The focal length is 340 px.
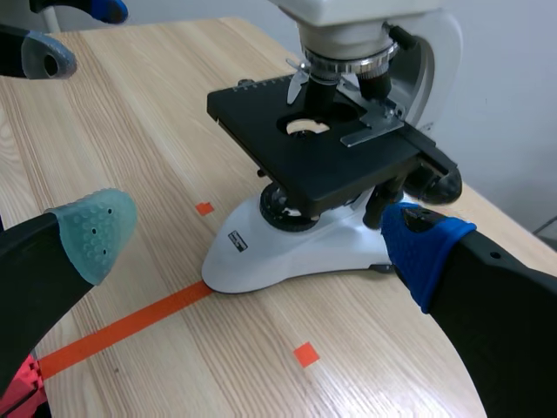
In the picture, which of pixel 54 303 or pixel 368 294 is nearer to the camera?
pixel 54 303

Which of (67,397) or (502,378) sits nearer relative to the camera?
(502,378)

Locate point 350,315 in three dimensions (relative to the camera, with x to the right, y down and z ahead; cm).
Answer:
(6.9, 11.4, 35.7)

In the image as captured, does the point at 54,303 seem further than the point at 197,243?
No

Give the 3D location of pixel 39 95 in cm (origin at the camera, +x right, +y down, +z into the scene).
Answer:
(-38.5, -17.6, 52.9)

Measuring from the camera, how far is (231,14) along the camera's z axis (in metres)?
0.92

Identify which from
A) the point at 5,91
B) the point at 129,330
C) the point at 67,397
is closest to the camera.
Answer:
the point at 67,397

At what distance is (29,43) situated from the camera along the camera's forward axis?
0.20m

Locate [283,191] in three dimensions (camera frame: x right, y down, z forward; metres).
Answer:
(-0.001, -0.011, 0.226)

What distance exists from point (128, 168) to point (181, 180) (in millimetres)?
73

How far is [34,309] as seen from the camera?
7.9 centimetres

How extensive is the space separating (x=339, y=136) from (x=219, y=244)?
16.0 cm

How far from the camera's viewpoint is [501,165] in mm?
1175

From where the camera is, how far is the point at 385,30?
0.22 m

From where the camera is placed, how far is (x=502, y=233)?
0.48 m

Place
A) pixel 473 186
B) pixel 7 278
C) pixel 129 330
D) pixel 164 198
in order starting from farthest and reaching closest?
1. pixel 473 186
2. pixel 164 198
3. pixel 129 330
4. pixel 7 278

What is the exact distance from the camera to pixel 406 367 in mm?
330

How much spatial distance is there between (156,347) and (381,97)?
11.54 inches

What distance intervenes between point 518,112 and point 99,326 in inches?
48.02

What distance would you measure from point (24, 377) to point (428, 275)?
0.32 m

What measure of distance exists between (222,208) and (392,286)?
0.22 m

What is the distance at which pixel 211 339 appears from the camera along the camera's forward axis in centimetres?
32.0

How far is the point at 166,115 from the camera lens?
1.770ft
